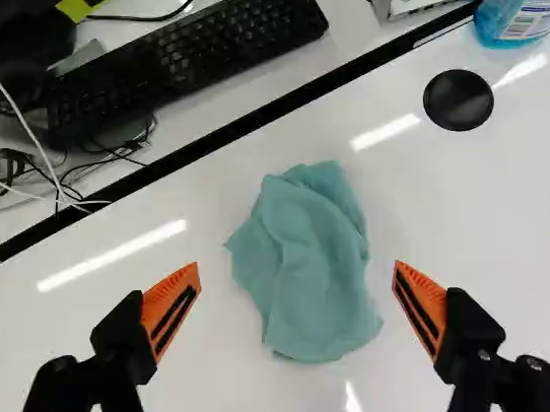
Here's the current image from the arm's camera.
the keyboard @ [275, 17] z-depth	35 centimetres
the green towel span across	17 centimetres
the round black cap @ [458, 97] physical width	9 centimetres
farther from camera (the round black cap @ [458, 97] vs the green towel)	The round black cap
